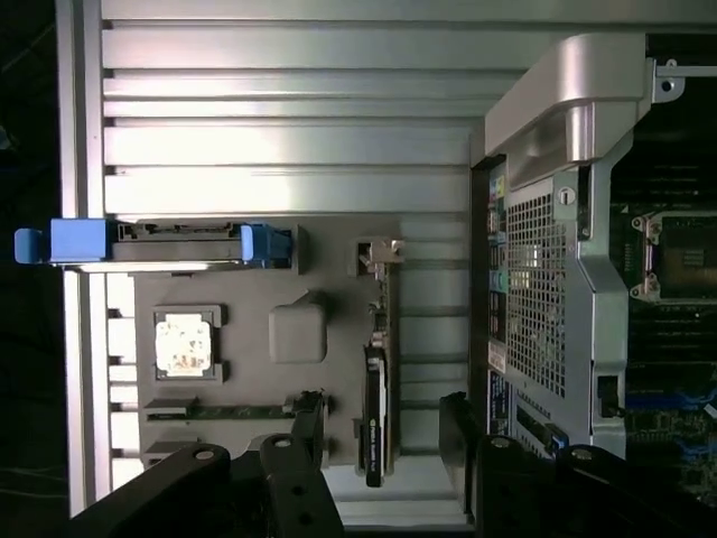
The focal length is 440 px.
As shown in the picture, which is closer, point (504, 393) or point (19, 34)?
point (504, 393)

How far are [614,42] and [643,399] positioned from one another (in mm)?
287

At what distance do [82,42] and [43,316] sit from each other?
1111 millimetres

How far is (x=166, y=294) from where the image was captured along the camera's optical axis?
36.5 centimetres

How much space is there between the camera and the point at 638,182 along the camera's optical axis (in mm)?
349

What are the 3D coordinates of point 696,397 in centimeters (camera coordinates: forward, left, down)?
(35.8, -27.8, 10.1)

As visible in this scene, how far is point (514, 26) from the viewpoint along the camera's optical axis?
14.30 inches

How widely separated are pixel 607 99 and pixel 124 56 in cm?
36.8

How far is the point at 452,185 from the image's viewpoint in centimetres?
37.1

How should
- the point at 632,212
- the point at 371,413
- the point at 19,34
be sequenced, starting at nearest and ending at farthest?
1. the point at 371,413
2. the point at 632,212
3. the point at 19,34

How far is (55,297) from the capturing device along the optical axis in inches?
47.79

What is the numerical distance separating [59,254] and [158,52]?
0.784 ft

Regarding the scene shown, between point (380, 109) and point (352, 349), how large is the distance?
202mm

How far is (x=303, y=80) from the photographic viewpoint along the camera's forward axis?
1.203ft

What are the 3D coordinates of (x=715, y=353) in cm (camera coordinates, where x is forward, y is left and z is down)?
(35.6, -29.3, 6.5)

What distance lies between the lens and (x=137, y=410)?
0.38 meters

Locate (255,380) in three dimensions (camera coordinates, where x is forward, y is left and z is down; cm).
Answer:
(37.0, 8.5, 8.9)

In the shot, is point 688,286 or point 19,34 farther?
point 19,34

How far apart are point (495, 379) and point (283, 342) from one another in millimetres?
205

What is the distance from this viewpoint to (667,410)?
1.177ft

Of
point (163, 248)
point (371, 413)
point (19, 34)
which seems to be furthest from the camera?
point (19, 34)

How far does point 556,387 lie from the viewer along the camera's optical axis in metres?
0.24

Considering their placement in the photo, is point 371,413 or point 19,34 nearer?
point 371,413
